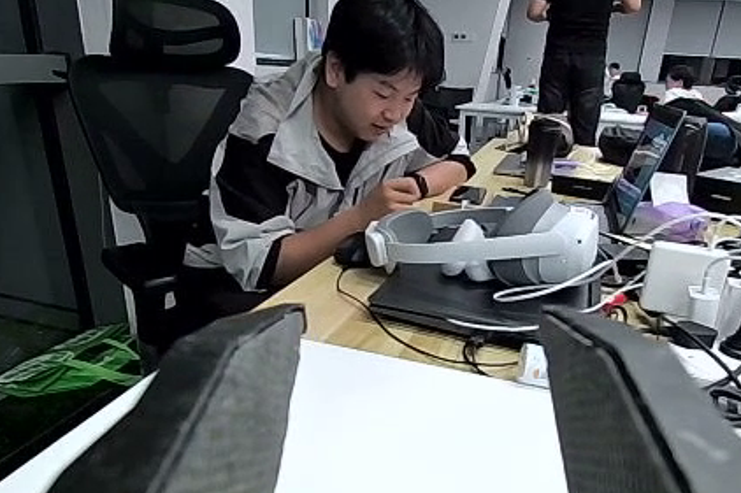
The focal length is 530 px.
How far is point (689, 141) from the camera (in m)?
1.08
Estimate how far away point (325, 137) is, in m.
1.04
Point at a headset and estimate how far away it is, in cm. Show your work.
Pixel: (534, 242)
Edges: (366, 238), (597, 238)
Apparent size = 597 - 366 = 231 px
Physical size ≈ 28.1 cm
Depth = focal length * physical size / apparent size = 530 * 28.1 / 231 = 64.5 cm
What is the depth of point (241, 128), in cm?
93.8
